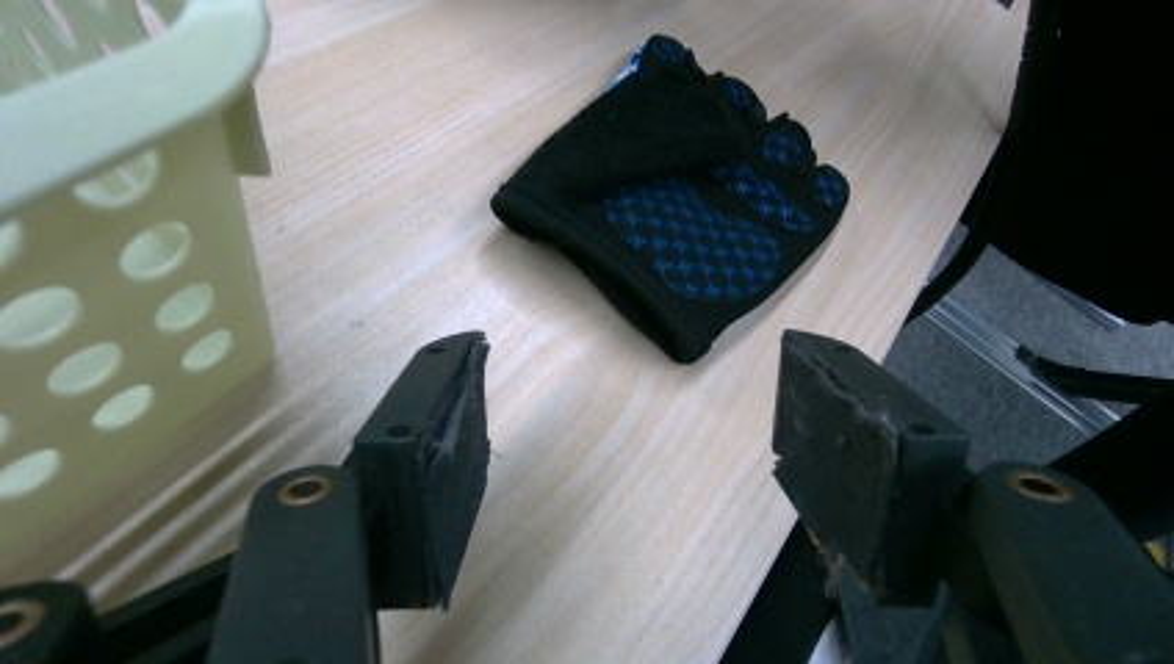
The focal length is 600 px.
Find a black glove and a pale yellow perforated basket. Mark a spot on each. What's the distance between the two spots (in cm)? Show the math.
Black glove: at (674, 189), depth ≈ 17.9 cm
Pale yellow perforated basket: at (137, 338), depth ≈ 8.9 cm
Gap in the image plane ≈ 10.3 cm
Depth gap = 17.9 - 8.9 = 9.0 cm
Distance = √(gap in the image plane² + depth gap²) = √(10.3² + 9.0²) = 13.7 cm
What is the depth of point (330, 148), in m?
0.164
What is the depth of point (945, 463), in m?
0.068
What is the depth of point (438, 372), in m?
0.085
